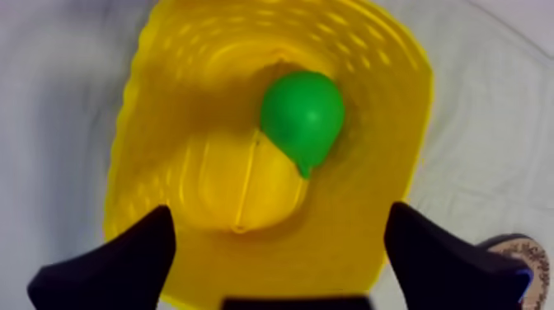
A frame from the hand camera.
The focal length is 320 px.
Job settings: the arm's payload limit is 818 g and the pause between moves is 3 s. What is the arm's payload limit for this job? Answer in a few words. 818 g
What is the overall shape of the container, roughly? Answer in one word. Rectangular
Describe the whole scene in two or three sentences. A yellow plastic basket with small holes in its sides sits on a pale, wrinkled surface, with a rounded green object inside it. Dark gripper fingers show at the lower edge of the view. A round, flat object with a light brown patterned face is partly visible at the lower right.
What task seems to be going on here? The gripper seems to be either picking up the green object from the yellow basket or placing it there.
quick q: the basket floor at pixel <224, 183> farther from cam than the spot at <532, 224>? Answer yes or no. no
